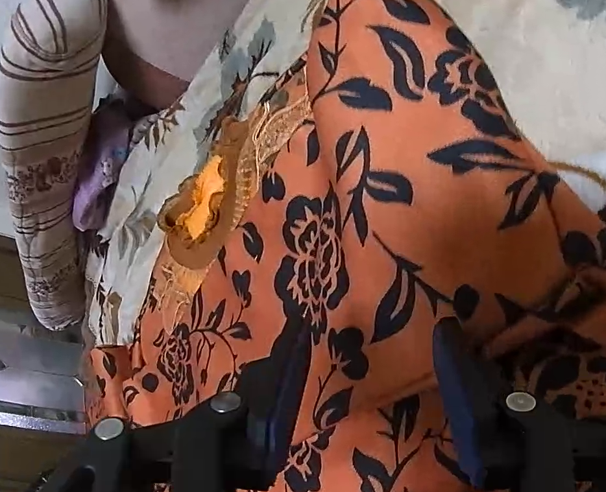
<question>Is the surface at (498, 352) located more distant from the camera compared to the surface at (206, 234)? Answer yes or no.</question>
<answer>no</answer>
<question>What distance separates the surface at (72, 274) from the camera in cm?</question>
<answer>74.0cm</answer>
<question>How far does the surface at (279, 1) lie from the point of view of this shot in cm?</question>
<answer>32.6cm</answer>
<question>Length of the straight line joining the surface at (206, 234) and the surface at (220, 60) in cm?</question>
<answer>22.3cm</answer>
<question>Do you think the surface at (499, 339) or the surface at (220, 60) is closer to the camera?</question>
<answer>the surface at (499, 339)</answer>
<question>how far is the surface at (279, 1) from the surface at (498, 352) in real life
Use cm.</question>
<answer>35.0cm</answer>
